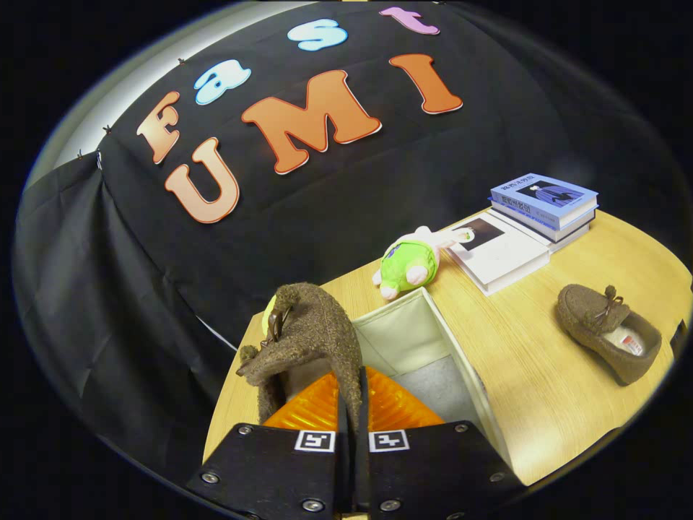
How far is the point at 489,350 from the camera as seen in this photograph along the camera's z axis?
285 millimetres

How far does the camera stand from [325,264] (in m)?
0.834

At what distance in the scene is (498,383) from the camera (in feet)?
0.747

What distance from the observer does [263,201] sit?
72.4cm

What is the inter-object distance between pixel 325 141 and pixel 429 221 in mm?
448

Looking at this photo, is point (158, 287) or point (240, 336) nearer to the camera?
point (158, 287)

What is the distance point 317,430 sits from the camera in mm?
71

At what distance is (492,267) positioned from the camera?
1.277 feet

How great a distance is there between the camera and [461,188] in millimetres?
694

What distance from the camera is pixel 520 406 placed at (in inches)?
6.99

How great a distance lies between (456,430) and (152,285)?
117.3cm

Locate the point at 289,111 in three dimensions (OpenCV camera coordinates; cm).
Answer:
(-17.9, -52.5, 57.7)

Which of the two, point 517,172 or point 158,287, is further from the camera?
point 158,287

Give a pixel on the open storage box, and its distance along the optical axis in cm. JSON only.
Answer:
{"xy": [421, 339], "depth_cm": 28.5}

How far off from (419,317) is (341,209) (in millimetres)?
550

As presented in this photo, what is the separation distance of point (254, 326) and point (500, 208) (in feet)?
2.981

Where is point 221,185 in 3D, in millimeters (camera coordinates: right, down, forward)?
(-425, -295, 692)

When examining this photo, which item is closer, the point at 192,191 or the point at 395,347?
the point at 395,347
